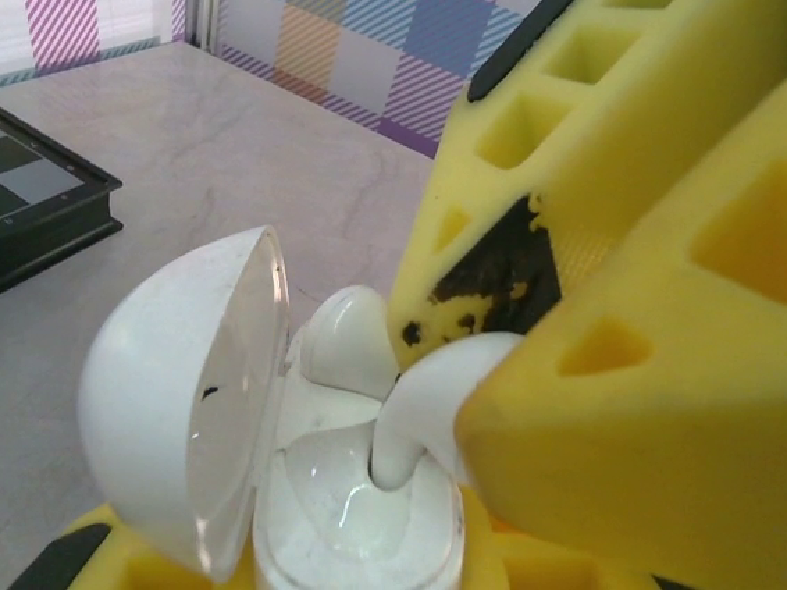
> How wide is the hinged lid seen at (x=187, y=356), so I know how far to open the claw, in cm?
2.0
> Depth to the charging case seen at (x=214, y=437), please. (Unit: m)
0.052
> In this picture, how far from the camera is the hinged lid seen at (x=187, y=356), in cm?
5.1
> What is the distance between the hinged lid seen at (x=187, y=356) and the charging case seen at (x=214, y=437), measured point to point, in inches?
0.3
